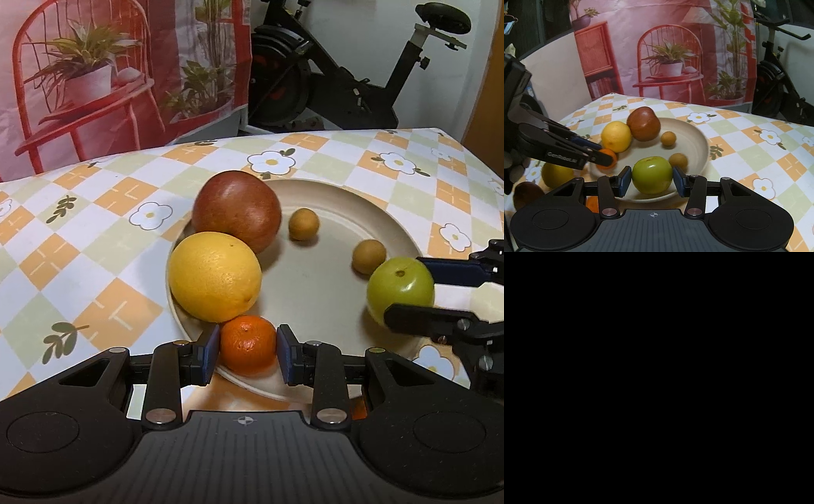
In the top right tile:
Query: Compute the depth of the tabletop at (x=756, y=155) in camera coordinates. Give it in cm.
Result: 20 cm
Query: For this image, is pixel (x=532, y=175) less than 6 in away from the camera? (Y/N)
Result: N
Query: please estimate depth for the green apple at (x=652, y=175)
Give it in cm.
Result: 13 cm
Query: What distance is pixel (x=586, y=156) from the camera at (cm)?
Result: 15 cm
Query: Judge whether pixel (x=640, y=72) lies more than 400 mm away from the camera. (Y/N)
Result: Y
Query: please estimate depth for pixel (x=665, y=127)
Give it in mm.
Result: 297 mm
